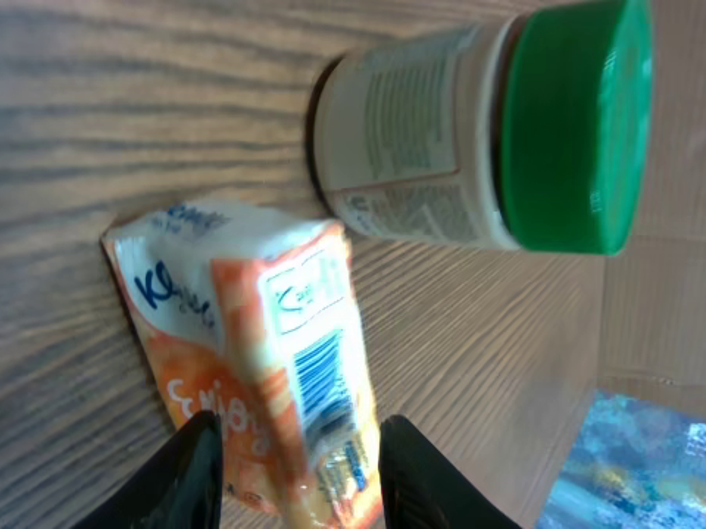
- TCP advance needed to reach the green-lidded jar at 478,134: 5 centimeters.
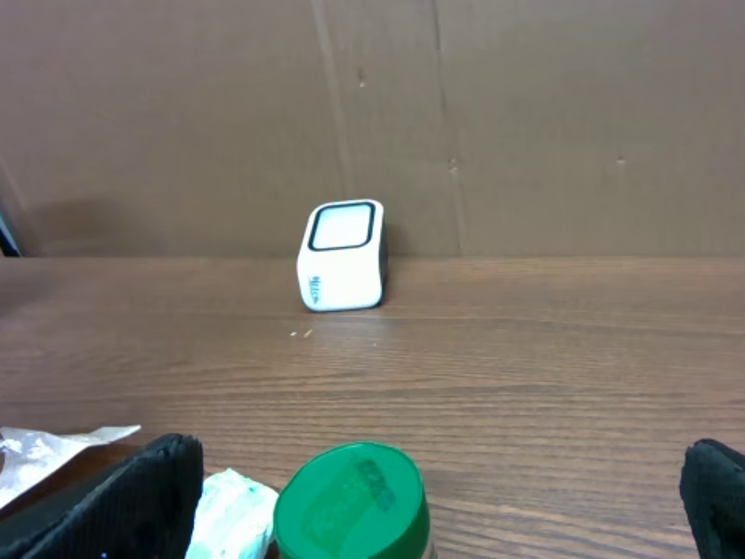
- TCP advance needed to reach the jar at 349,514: 8 centimeters.
